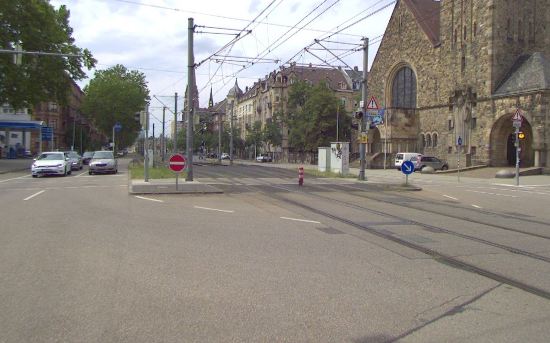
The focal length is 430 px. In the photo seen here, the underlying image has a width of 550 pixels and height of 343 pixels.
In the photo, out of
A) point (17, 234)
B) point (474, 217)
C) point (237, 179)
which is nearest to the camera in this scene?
point (17, 234)

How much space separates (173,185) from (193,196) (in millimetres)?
3803

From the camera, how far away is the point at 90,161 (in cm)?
2640

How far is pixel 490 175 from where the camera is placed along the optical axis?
33890mm

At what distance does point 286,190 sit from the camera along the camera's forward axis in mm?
16077

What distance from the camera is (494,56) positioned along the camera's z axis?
4004cm

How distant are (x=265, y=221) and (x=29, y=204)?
7237 mm

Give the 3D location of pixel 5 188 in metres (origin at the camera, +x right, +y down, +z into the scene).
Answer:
(-10.62, 0.65, 16.48)

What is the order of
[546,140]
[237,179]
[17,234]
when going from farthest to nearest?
[546,140], [237,179], [17,234]

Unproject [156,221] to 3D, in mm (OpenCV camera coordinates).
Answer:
(-2516, 1027, 8991)

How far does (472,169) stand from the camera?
39243 millimetres

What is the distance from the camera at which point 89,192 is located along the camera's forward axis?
14.9 metres

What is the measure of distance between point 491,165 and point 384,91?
19.8m

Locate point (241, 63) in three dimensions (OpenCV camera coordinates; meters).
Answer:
(-1.70, -5.21, 21.23)

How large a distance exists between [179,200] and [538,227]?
894 centimetres

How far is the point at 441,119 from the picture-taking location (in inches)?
1841

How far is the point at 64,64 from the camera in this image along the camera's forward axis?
3954cm

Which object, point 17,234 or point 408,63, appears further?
point 408,63

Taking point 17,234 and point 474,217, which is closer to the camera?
point 17,234

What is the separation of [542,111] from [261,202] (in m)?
32.6

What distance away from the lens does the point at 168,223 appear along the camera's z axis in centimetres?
876

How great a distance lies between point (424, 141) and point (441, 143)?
3183mm

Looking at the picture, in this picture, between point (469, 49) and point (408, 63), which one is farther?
point (408, 63)
